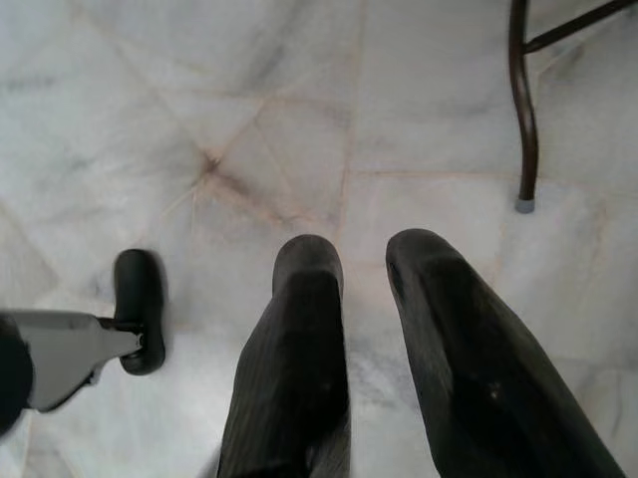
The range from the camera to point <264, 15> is six hundred fifty-six millimetres.
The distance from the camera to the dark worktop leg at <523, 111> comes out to six hundred nineteen millimetres.
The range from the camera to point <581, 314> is six hundred forty-six millimetres.
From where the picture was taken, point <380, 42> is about six hundred fifty-six millimetres away.
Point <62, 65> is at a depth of six hundred sixty-three millimetres.
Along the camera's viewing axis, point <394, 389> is six hundred thirty-six millimetres out.
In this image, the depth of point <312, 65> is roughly six hundred fifty-four millimetres.
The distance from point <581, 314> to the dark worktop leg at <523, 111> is three hundred thirty-seven millimetres.
